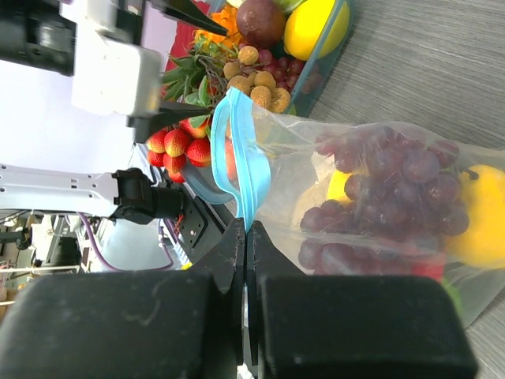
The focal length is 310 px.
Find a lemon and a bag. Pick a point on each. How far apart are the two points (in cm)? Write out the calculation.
Lemon: pixel (479, 248), depth ≈ 24.8 cm
Bag: pixel (383, 197), depth ≈ 26.9 cm
Difference across the image ≈ 8.1 cm
Depth difference = 26.9 - 24.8 = 2.1 cm
Distance = sqrt(difference across the image^2 + depth difference^2) = sqrt(8.1^2 + 2.1^2) = 8.4 cm
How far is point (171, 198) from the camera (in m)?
0.60
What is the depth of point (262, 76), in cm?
33.0
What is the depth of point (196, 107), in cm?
33.1
